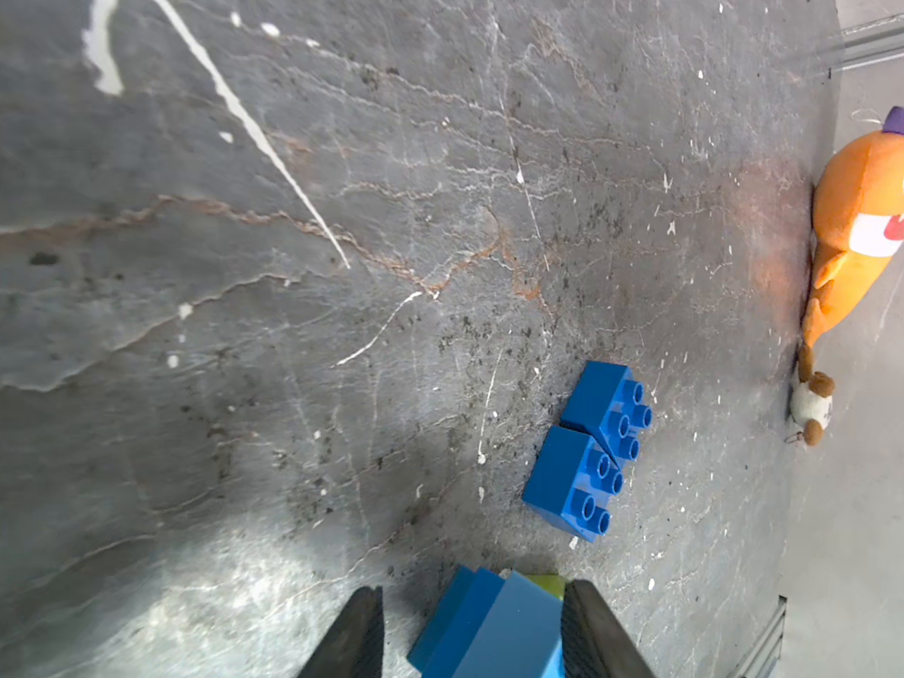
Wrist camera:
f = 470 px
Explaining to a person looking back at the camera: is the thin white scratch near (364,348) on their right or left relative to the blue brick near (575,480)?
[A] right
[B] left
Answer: A
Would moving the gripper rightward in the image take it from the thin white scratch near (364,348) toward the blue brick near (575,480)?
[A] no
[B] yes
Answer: B
